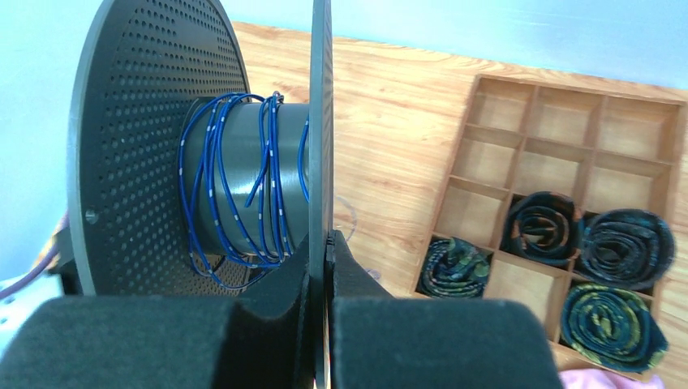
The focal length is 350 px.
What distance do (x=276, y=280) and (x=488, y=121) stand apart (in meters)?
0.536

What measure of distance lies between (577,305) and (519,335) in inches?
18.19

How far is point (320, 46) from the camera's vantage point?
9.5cm

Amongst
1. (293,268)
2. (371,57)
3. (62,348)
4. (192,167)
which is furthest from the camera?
(371,57)

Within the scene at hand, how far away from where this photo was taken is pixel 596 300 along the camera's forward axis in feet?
1.310

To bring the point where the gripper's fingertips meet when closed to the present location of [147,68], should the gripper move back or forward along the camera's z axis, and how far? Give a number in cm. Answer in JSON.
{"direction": "back", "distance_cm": 2.6}

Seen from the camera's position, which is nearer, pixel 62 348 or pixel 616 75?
pixel 62 348

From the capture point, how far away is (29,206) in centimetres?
71.0

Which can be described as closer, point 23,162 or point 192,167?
point 192,167

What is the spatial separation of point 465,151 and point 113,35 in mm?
506

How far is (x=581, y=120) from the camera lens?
50.8 centimetres

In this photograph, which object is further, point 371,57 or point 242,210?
point 371,57

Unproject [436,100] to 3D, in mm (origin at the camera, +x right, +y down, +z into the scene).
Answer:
(160, -154, 585)

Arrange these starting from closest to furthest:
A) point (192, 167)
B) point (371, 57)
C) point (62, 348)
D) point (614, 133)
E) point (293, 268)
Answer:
point (62, 348)
point (293, 268)
point (192, 167)
point (614, 133)
point (371, 57)

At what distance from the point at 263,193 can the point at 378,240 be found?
1.332ft

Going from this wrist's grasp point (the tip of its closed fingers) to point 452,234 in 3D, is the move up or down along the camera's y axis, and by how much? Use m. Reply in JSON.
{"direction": "down", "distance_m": 0.042}

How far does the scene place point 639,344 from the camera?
14.60 inches

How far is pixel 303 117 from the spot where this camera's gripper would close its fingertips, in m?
0.053

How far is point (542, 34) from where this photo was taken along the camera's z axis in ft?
1.643

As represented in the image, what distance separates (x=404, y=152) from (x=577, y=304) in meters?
0.309

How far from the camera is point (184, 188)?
0.142m

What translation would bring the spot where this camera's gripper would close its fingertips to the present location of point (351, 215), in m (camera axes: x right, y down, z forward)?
(0.023, 0.018, 0.410)

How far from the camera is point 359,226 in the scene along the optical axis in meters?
0.549

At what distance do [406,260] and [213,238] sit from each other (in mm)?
401

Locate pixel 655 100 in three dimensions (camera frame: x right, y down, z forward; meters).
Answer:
(0.409, -0.119, 0.449)

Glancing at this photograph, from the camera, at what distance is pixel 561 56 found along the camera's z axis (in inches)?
20.57

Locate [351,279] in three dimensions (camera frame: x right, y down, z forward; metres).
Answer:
(0.003, 0.023, 0.091)
